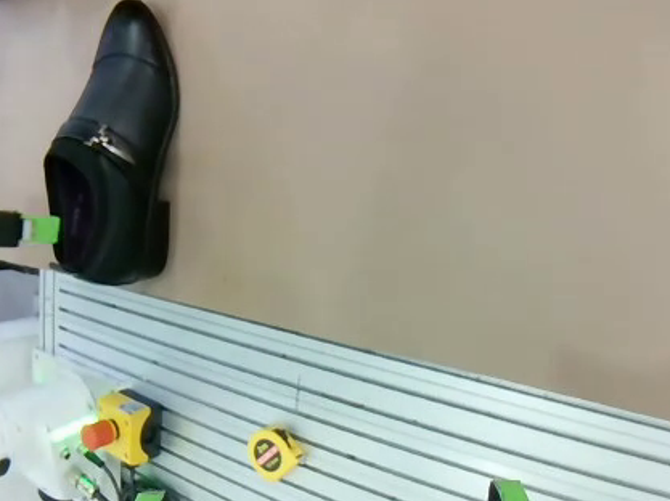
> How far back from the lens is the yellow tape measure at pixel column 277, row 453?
64.9 cm
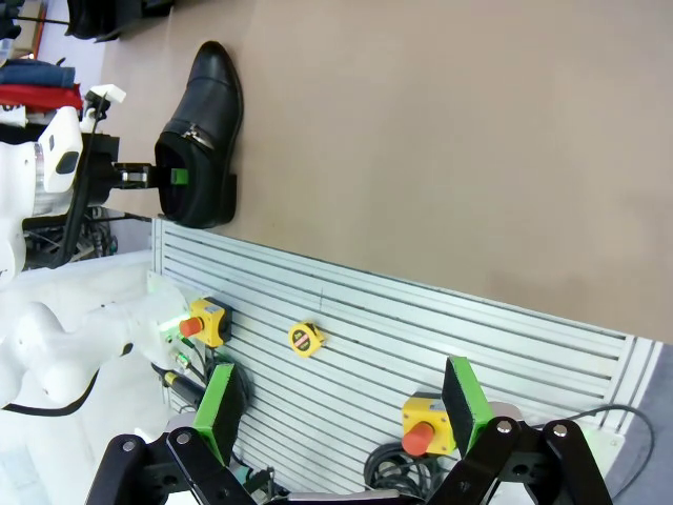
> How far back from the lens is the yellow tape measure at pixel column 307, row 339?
64.9 cm
